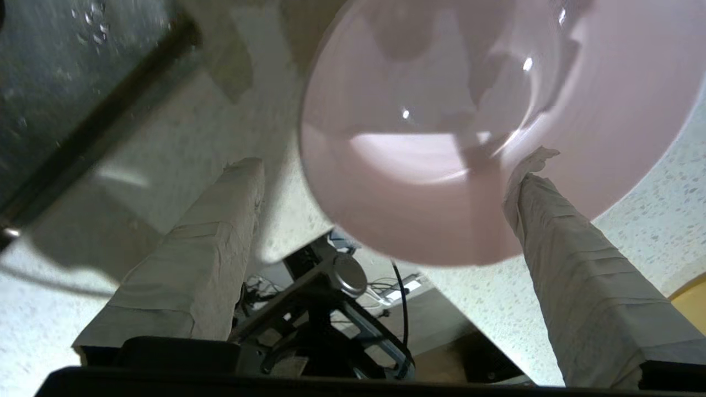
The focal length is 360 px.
<question>Find the depth of pixel (71, 255).
A. 417 millimeters B. 885 millimeters C. 196 millimeters</question>
<answer>C. 196 millimeters</answer>
<question>what depth is the pale pink bowl @ (469, 127) at
A. 267 millimeters B. 155 millimeters</question>
<answer>B. 155 millimeters</answer>
<question>Depth check: is the speckled counter @ (634, 232) in front of pixel (363, 70) from the camera's point of view?
A. No B. Yes</question>
<answer>A. No</answer>
